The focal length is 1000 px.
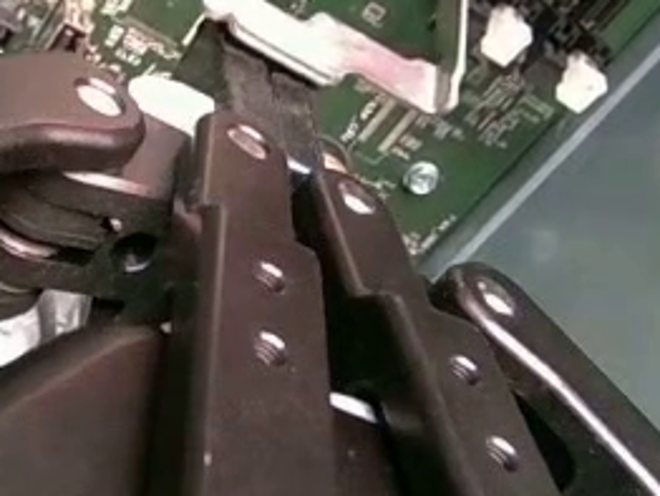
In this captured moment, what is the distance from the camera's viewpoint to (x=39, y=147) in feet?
0.324

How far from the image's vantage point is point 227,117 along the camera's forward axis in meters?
0.124

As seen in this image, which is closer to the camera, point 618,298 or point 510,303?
point 510,303

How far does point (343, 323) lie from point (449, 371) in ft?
0.052

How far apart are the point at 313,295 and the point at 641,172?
0.130 m

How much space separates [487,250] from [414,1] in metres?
0.062

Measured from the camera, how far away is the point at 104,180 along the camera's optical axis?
4.30 inches

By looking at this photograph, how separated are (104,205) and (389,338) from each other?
34 mm

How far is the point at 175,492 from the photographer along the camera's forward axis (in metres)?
0.066

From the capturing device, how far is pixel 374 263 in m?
0.117

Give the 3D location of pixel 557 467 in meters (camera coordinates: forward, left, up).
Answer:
(0.115, -0.024, -0.023)

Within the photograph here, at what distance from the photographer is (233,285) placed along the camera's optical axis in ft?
0.295

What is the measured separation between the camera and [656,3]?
21.7 centimetres

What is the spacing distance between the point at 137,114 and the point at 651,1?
13.9 centimetres

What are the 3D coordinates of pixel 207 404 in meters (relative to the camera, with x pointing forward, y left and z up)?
(0.074, 0.009, -0.011)

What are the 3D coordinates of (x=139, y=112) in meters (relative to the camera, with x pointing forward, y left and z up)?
(0.116, 0.022, 0.016)

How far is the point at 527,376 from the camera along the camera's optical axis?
11.6 cm

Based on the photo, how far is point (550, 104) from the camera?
230mm
